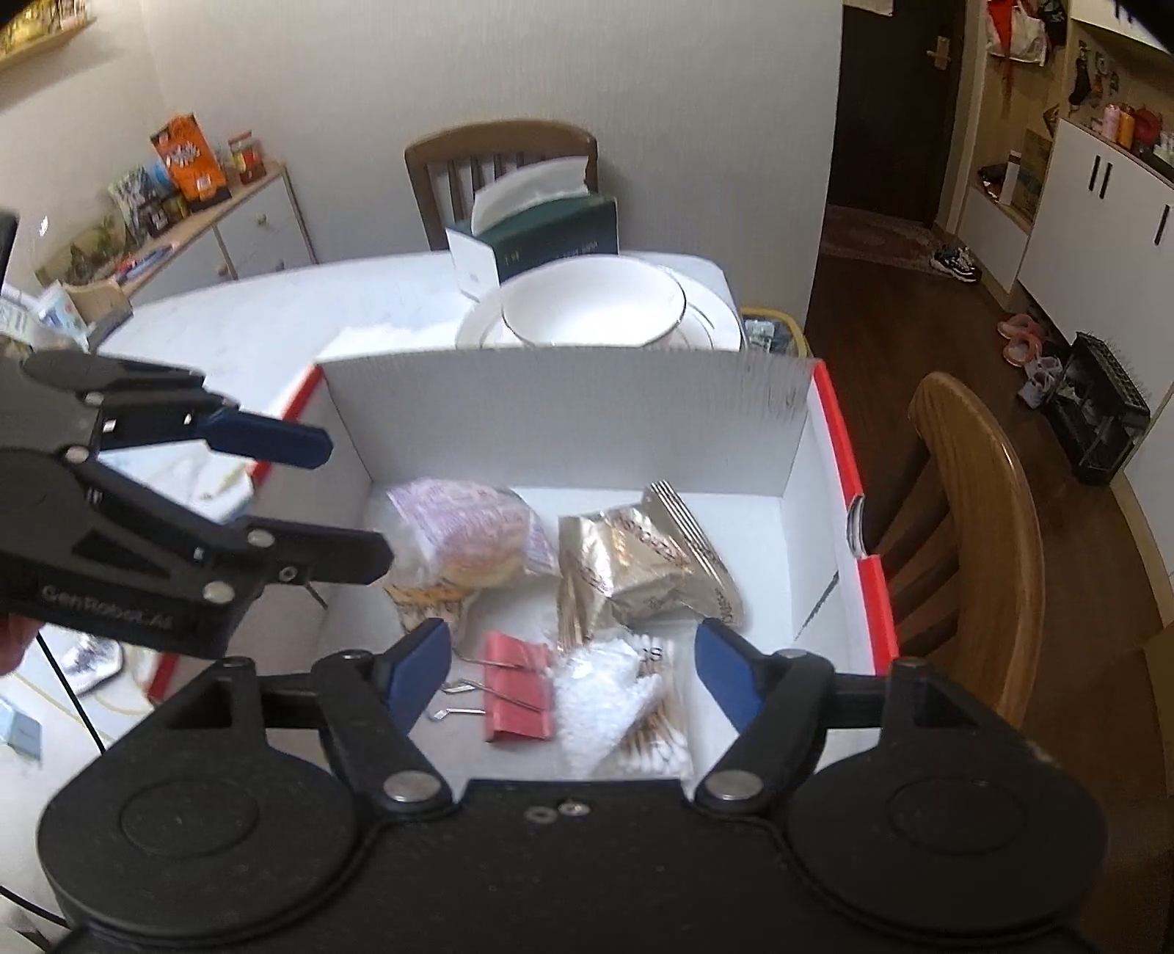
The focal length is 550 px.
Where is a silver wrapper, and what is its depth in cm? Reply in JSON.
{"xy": [637, 561], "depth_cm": 25.6}
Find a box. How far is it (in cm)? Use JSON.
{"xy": [572, 227], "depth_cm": 46.0}
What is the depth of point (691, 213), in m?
1.083
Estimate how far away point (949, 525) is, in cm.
40.5
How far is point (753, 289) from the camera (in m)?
1.209
